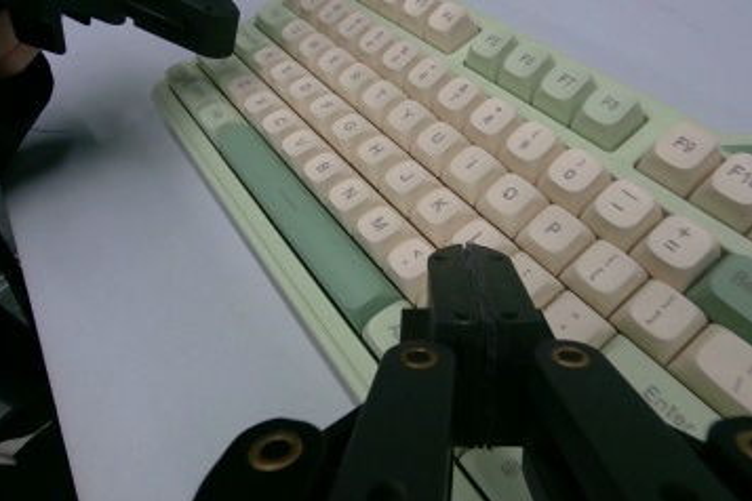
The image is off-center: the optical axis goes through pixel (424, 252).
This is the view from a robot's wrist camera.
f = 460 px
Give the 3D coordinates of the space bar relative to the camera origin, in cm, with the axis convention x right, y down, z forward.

(-2.1, 1.2, 14.5)

